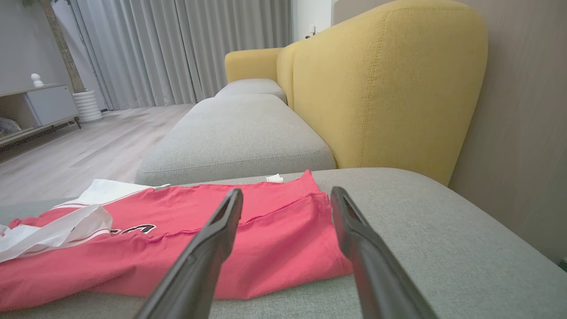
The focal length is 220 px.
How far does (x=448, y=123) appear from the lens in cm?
50.9

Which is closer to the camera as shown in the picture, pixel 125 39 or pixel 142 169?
pixel 142 169

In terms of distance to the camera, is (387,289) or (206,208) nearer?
(387,289)

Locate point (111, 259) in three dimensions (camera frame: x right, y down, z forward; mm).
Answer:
(-173, 83, 215)

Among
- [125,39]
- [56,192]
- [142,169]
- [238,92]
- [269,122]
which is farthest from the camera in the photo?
[125,39]

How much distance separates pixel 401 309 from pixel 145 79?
4.055 metres

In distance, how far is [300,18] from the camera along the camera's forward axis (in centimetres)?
247.4

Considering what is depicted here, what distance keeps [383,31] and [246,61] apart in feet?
7.866

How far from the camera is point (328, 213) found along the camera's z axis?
0.840ft

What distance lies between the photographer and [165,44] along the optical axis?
3025 millimetres

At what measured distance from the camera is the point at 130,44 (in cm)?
297.1

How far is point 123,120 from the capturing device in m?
2.595

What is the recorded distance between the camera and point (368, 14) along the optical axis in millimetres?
487

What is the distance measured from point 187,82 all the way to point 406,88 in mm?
3533

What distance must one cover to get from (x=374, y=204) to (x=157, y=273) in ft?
0.883

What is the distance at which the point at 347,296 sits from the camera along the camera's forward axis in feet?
0.615

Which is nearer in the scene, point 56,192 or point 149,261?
point 149,261

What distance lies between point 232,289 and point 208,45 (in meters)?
3.673

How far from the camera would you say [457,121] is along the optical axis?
0.508 m

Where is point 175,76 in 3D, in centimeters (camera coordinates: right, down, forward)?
(-162.1, -150.7, 322.5)

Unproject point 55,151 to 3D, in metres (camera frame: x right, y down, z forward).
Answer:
(-1.910, -0.214, 1.749)

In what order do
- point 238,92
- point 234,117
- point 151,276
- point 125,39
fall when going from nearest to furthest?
point 151,276 → point 234,117 → point 238,92 → point 125,39

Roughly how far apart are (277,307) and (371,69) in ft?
1.590
